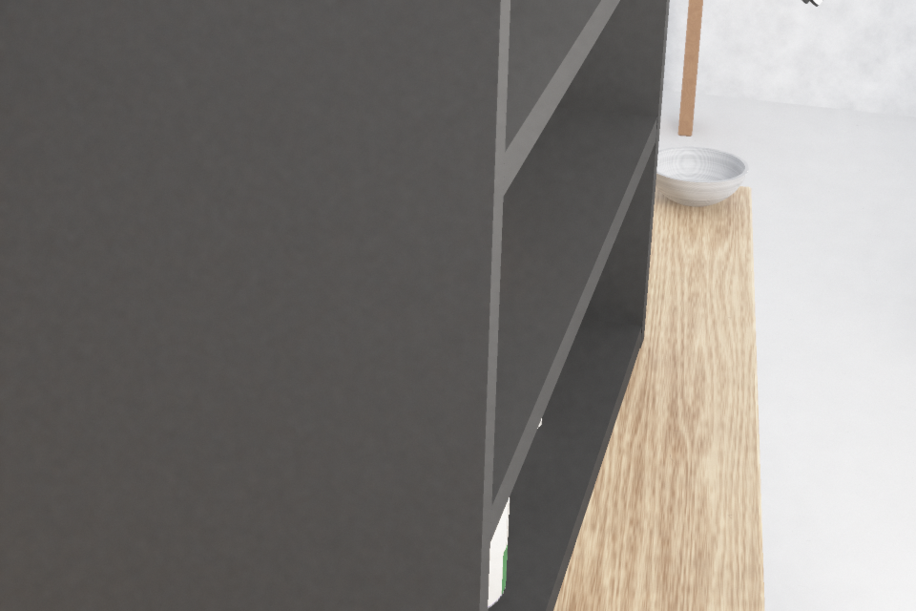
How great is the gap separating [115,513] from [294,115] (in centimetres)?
19.3

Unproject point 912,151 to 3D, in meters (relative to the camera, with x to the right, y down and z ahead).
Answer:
(0.972, -0.329, 3.809)

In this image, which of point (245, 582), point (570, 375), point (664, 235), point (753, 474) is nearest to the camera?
point (245, 582)

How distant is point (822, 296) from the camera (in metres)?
3.112

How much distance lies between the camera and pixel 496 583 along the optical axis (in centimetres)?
88.7

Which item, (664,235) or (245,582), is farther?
(664,235)

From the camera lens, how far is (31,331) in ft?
2.277

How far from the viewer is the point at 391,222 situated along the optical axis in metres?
0.639

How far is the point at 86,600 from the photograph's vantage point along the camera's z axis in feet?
2.436

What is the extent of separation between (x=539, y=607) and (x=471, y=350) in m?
0.281

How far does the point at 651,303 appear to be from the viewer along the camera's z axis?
1274 millimetres

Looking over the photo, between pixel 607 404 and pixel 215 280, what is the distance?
473mm

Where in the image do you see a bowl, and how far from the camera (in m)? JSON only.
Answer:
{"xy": [698, 175], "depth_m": 1.485}

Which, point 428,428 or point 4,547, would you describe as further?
point 4,547

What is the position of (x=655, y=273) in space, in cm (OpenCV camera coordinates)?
(14.6, -2.4, 132.2)

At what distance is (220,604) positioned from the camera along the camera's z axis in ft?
2.385

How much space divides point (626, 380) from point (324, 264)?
1.709ft

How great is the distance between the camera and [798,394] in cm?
277.2
